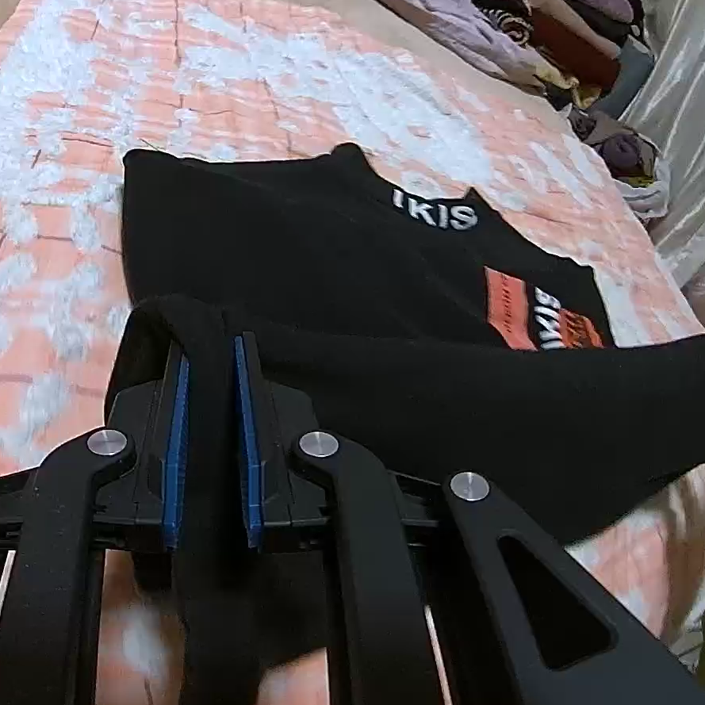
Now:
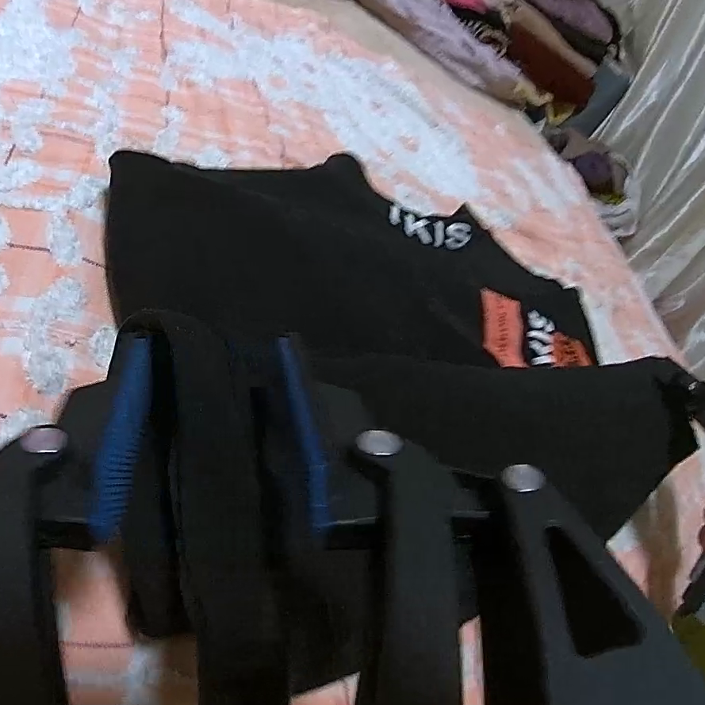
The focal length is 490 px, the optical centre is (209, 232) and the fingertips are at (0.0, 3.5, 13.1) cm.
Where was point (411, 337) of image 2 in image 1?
[413, 316]
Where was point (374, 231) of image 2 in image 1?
[377, 216]
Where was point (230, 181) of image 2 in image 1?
[235, 174]
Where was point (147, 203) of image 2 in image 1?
[155, 198]
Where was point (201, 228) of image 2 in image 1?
[205, 216]
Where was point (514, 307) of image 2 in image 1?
[517, 284]
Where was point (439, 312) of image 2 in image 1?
[442, 291]
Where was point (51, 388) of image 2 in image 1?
[72, 355]
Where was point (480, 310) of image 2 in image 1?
[485, 287]
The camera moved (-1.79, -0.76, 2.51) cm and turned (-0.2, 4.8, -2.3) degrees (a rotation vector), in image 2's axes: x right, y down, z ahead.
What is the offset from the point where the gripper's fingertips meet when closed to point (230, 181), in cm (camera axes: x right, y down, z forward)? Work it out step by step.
In image 1: (235, 174)
Lens distortion: small
Without the rotation = (235, 174) rotated by (0.2, -4.8, 2.3) degrees = (196, 173)
Parallax in x = 196 - 230 = -34 px
Pixels from centre = 196 - 209 = -13 px
Depth = (focal length * move right - pixels from centre * move ahead) / parallax = (490 * (-1.79) - (-13) * 2.51) / (-34) = (-877.1 - (-32.63)) / (-34) = -844.47 / (-34) = 24.8 cm
Right of the camera = (x - centre x) * depth / focal length = (230 - 209) * 24.8 / 490 = 1.1 cm
Down from the camera = (y - centre y) * depth / focal length = (181 - 232) * 24.8 / 490 = -2.6 cm
Offset = (right, down, depth) - fingertips = (1.1, -2.6, 24.8) - (0.0, 3.5, 13.1) = (1.1, -6.1, 11.7) cm
Between the fingers? no
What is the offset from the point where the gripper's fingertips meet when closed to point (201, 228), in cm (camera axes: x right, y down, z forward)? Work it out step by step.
In image 1: (205, 216)
Lens distortion: small
Without the rotation = (205, 216) rotated by (0.2, -4.8, 2.3) degrees = (165, 213)
Parallax in x = 165 - 201 = -36 px
Pixels from centre = 165 - 209 = -44 px
Depth = (focal length * move right - pixels from centre * move ahead) / parallax = (490 * (-1.79) - (-44) * 2.51) / (-36) = (-877.1 - (-110.44)) / (-36) = -766.66 / (-36) = 21.3 cm
Right of the camera = (x - centre x) * depth / focal length = (201 - 209) * 21.3 / 490 = -0.3 cm
Down from the camera = (y - centre y) * depth / focal length = (228 - 232) * 21.3 / 490 = -0.2 cm
Offset = (right, down, depth) - fingertips = (-0.3, -0.2, 21.3) - (0.0, 3.5, 13.1) = (-0.3, -3.7, 8.2) cm
Between the fingers? no
